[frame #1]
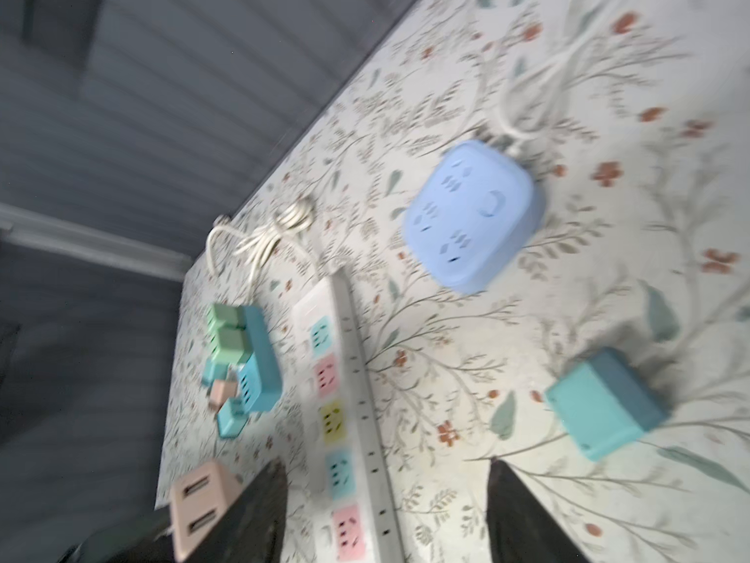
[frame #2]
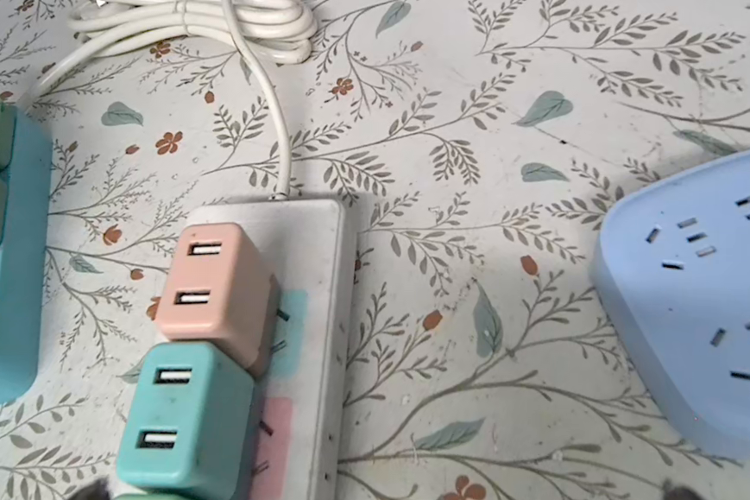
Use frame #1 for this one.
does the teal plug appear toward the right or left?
Right.
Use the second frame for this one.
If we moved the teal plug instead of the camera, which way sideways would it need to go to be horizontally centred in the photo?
Right.
